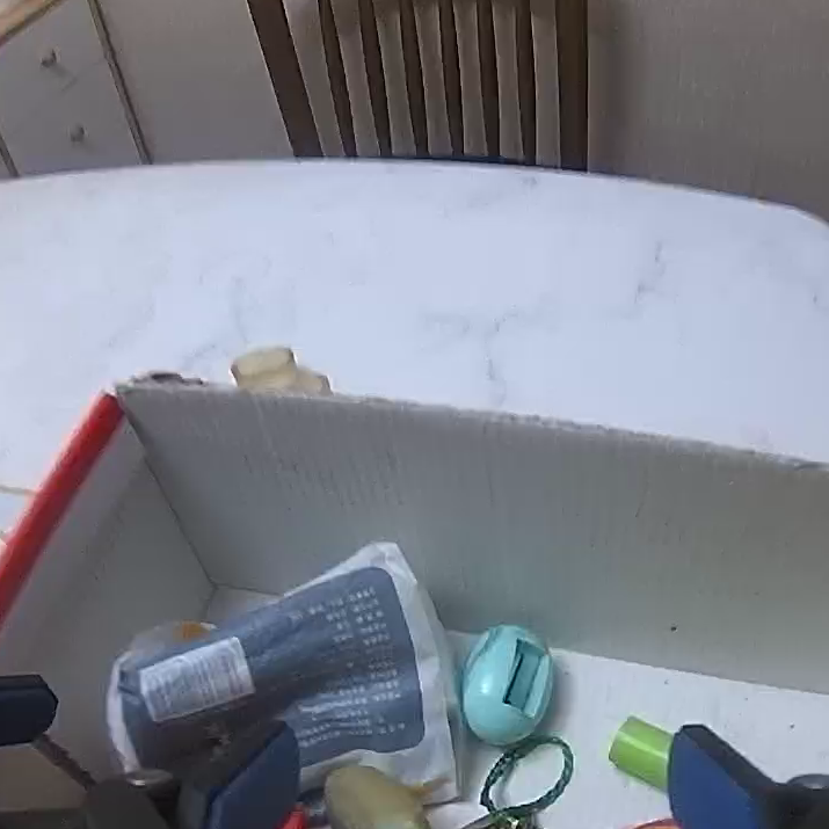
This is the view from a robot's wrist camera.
- For someone standing across from the camera and looking straight back at it, is the green tube to the right or left of the blue-grey packet @ (321, 663)?
- left
- If you slide a sheet of paper down over the printed photo from its top edge, which of the pale capsule @ (379, 821) or the blue-grey packet @ (321, 663) gets hidden first?
- the blue-grey packet
- If a box is put right beside the green tube on its left-hand side in the picture, is it horizontally closer to the pale capsule @ (379, 821) than the green tube is?
- yes
